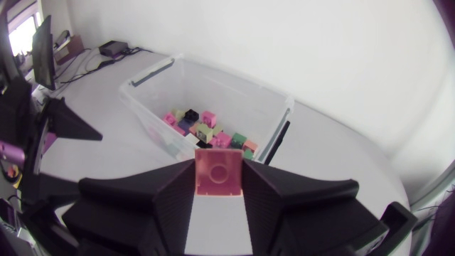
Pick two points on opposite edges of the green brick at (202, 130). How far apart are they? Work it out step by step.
True size ≈ 4.0 cm
Endpoints: (197, 126), (211, 138)
Apparent size = √((211 - 197)² + (138 - 126)²) = 18 px
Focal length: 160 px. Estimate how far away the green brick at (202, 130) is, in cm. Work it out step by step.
Distance = focal length · true size / apparent size = 160 · 4.0 / 18 = 35.6 cm
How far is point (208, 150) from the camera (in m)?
0.10
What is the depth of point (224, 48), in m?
0.57
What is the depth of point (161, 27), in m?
0.64
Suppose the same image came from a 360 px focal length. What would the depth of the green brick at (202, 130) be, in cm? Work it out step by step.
Distance = focal length · true size / apparent size = 360 · 4.0 / 18 = 80.0 cm
